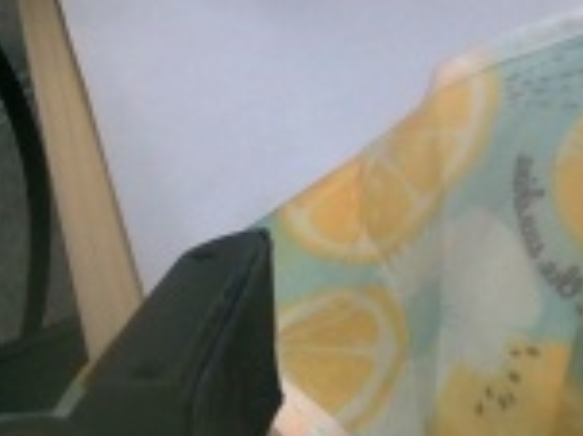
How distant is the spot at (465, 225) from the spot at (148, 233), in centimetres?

9 cm.

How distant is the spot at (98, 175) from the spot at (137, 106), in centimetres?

2 cm.

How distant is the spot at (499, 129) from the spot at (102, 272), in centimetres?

11 cm.

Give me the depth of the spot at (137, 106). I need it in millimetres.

242 mm.

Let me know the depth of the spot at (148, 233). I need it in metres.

0.21 m.

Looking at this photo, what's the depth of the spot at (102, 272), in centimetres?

22 cm.

